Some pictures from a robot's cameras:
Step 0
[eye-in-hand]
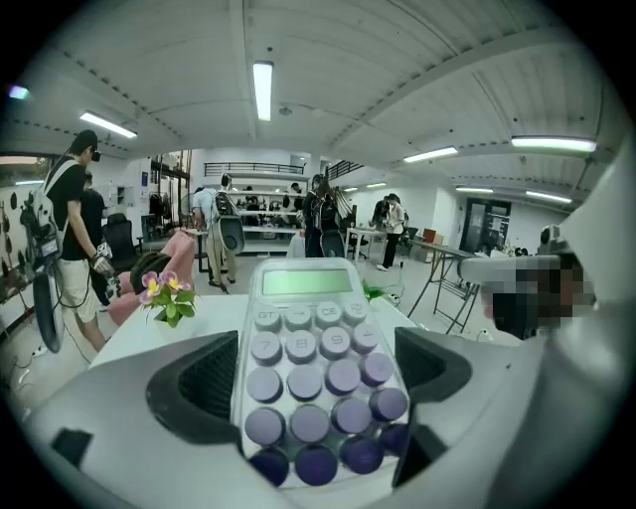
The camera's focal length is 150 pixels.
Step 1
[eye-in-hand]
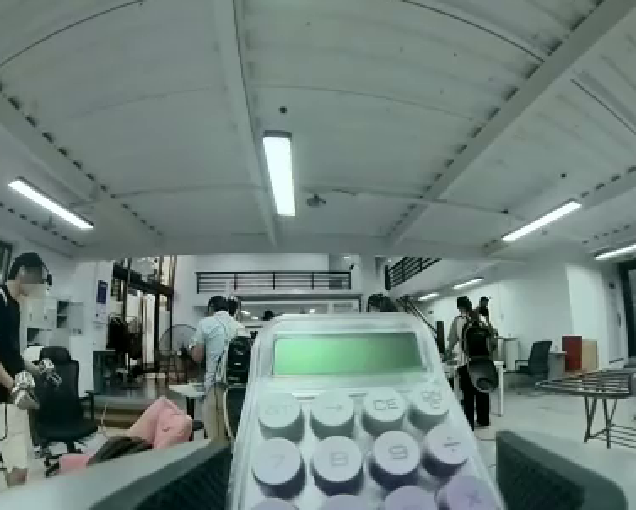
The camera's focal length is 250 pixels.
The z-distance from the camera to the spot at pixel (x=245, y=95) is 1.6 meters.
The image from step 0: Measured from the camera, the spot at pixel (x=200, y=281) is 2.0 meters away.
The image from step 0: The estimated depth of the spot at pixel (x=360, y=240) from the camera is 3.2 meters.
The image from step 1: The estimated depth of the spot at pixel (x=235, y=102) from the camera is 1.6 meters.
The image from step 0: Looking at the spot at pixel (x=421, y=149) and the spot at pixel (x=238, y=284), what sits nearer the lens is the spot at pixel (x=238, y=284).
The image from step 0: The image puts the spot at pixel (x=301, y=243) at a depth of 2.3 meters.
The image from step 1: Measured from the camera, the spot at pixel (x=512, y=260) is 4.2 meters away.
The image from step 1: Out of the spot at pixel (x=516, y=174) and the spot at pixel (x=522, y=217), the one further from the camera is the spot at pixel (x=522, y=217).
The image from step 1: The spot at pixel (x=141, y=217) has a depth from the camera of 3.5 meters.
